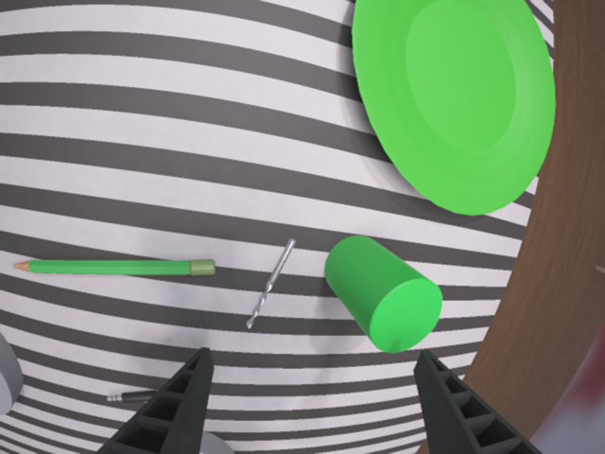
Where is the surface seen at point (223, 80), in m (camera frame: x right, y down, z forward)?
(-0.040, -0.074, 0.140)

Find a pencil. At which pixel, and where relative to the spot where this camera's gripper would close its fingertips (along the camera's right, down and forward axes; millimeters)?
[120, 267], offset (-104, -32, 32)

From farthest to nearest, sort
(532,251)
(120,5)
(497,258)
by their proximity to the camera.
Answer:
1. (532,251)
2. (497,258)
3. (120,5)

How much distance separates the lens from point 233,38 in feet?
0.44

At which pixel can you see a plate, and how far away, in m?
[457,96], 0.170 m

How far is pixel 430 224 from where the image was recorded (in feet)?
0.64

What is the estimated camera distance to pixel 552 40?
0.18m

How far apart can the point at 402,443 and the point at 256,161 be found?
13.11 inches

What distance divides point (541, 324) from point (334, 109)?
2483 millimetres

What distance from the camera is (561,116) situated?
1241 millimetres

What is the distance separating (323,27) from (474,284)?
220 millimetres

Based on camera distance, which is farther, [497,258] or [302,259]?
[497,258]

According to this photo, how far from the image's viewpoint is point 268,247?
6.72 inches

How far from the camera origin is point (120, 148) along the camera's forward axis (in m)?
0.14

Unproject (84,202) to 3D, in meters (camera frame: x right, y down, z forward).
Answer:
(-0.118, -0.013, 0.137)

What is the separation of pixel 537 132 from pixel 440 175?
113 mm

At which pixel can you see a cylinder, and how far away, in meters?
(383,293), 0.124 meters

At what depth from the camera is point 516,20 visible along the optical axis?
0.16 meters

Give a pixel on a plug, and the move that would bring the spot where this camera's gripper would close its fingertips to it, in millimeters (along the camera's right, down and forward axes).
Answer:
[133, 396], offset (-124, 65, 57)

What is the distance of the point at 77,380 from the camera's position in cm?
16.1

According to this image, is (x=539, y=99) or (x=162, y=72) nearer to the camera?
(x=162, y=72)
